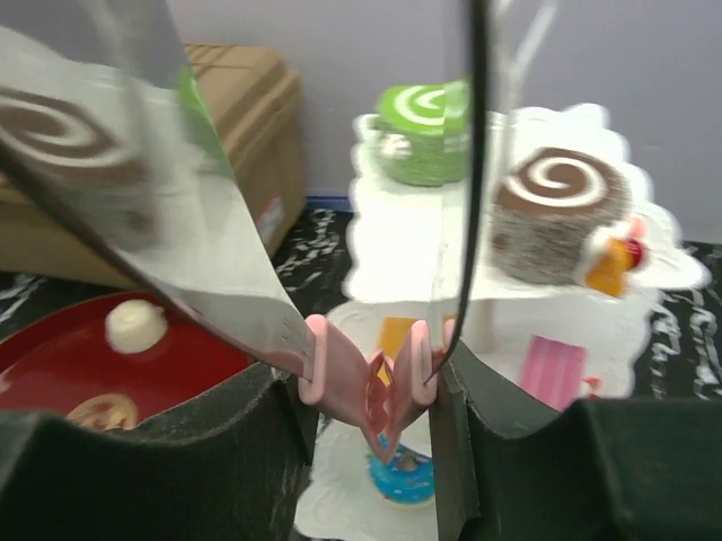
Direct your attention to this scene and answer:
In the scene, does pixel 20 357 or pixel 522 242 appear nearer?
pixel 522 242

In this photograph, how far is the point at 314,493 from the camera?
0.387m

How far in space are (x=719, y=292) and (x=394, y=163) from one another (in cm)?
46.1

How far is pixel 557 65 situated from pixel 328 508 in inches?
18.32

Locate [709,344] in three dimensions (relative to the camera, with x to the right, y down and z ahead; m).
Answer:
(0.347, 0.074, 0.458)

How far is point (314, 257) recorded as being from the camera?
605 millimetres

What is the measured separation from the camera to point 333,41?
0.532 meters

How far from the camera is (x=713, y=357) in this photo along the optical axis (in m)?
0.447

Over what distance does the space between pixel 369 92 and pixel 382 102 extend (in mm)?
327

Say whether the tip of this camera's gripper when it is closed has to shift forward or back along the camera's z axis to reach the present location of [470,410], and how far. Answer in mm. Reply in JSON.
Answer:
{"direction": "back", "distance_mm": 71}

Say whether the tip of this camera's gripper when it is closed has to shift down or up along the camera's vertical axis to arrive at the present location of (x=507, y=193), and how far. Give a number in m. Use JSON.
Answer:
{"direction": "up", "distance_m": 0.051}

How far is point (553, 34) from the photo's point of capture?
1.530ft

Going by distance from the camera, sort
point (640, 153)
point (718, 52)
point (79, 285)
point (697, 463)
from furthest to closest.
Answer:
point (79, 285) > point (640, 153) > point (718, 52) > point (697, 463)

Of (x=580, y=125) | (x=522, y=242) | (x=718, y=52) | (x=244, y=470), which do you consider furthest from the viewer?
(x=718, y=52)

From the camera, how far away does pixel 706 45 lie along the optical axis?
17.10 inches

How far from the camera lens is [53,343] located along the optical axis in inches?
21.33

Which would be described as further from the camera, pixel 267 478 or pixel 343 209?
pixel 343 209

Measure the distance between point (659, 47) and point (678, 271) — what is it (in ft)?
1.200

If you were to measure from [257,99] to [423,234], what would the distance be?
1.076 ft

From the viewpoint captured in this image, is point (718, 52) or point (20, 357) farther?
point (20, 357)

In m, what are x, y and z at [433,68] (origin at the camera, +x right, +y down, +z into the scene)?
(0.079, -0.217, 0.521)

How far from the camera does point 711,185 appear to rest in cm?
52.4

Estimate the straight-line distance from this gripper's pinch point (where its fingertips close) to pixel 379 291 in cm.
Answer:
5.1

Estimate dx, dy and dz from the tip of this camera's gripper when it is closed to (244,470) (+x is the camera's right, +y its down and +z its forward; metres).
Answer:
(-0.018, 0.006, -0.088)

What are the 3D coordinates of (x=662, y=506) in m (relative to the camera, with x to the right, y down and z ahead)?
(0.019, 0.015, 0.028)

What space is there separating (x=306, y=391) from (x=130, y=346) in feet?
1.543

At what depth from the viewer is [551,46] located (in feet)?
1.555
